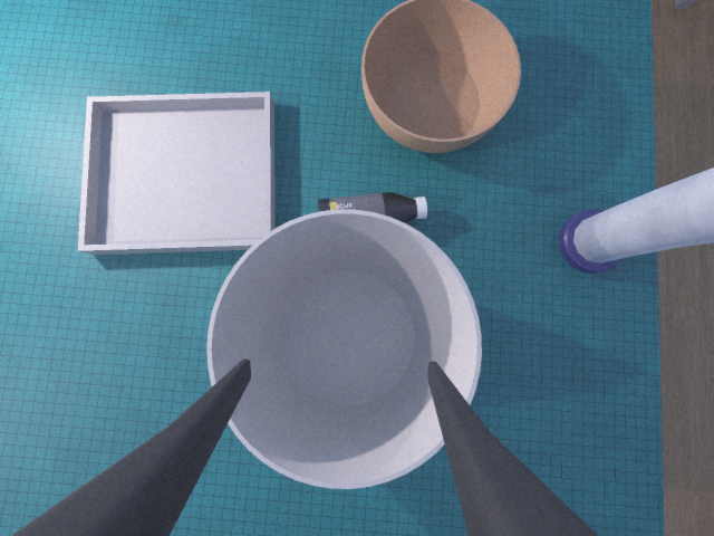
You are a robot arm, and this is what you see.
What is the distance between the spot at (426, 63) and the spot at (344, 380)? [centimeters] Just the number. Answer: 48.6
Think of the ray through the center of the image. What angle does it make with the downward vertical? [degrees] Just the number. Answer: 8
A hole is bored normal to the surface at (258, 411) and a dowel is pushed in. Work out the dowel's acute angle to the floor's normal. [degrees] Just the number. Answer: 86
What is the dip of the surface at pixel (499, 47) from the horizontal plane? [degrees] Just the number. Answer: 83
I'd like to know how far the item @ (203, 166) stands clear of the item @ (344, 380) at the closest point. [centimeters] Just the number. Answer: 5.7
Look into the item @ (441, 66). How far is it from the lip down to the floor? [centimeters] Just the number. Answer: 8.2
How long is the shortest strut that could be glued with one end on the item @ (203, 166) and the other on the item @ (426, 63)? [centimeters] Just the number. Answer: 13.5
